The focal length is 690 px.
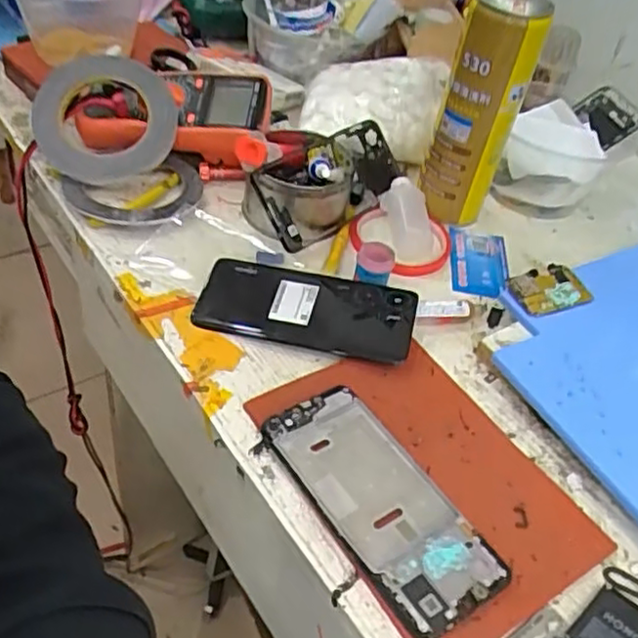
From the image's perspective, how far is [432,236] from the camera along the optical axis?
630mm

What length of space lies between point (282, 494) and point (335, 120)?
41.5 centimetres

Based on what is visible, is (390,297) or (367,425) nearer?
(367,425)

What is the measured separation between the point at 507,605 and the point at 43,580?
10.48 inches

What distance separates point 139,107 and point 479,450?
439 mm

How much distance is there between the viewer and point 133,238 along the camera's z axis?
22.78 inches

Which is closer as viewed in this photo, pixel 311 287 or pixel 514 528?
pixel 514 528

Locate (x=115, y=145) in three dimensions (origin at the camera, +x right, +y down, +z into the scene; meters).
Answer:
(-0.195, -0.167, 0.661)

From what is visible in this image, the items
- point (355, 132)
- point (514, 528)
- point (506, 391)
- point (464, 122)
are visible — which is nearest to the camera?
point (514, 528)

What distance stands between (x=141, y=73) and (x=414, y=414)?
15.94 inches

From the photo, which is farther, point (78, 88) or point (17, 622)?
point (78, 88)

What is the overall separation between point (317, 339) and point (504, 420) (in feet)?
0.482

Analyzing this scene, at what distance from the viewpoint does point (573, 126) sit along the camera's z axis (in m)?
0.697

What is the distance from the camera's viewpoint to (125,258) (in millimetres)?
562

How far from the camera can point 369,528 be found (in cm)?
41.3

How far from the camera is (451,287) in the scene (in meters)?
0.599

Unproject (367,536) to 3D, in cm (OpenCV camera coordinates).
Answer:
(2.9, 12.8, 41.1)

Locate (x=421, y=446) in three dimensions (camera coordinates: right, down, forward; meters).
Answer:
(0.068, 0.085, 0.466)

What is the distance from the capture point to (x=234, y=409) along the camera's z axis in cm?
46.9

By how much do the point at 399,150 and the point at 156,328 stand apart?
326mm

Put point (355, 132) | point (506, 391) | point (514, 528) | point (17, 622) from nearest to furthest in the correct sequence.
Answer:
point (17, 622) < point (514, 528) < point (506, 391) < point (355, 132)

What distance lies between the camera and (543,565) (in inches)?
16.50

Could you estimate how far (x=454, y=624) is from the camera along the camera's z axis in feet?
1.250
